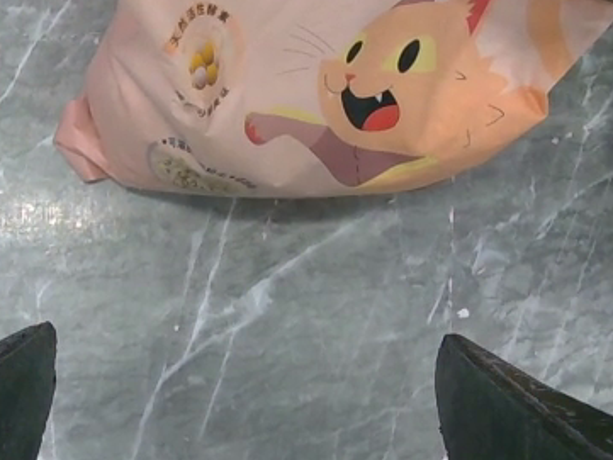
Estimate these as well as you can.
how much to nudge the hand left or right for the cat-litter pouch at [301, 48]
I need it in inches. That's 0.6 inches to the right.
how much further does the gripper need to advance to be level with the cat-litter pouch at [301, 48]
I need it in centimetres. Approximately 12.7 centimetres.
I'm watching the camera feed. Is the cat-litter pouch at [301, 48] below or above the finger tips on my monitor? The cat-litter pouch at [301, 48] appears above the finger tips in the photo.
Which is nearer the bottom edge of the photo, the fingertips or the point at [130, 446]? The point at [130, 446] is nearer the bottom of the photo than the fingertips.
